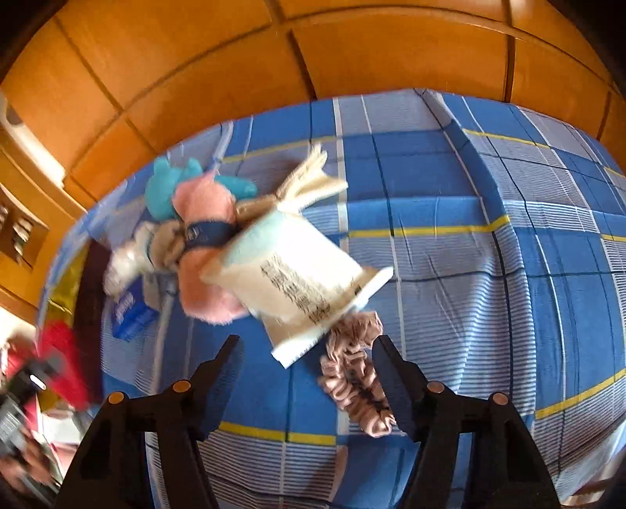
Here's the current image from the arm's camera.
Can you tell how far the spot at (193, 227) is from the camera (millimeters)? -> Roughly 177mm from the viewpoint.
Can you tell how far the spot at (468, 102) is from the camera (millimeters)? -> Roughly 232mm from the viewpoint.
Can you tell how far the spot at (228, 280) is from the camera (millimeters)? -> Roughly 143mm from the viewpoint.
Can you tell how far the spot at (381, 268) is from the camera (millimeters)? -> Roughly 176mm from the viewpoint.
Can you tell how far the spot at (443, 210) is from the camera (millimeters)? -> Roughly 181mm from the viewpoint.
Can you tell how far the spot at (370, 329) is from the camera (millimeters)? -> Roughly 130mm from the viewpoint.
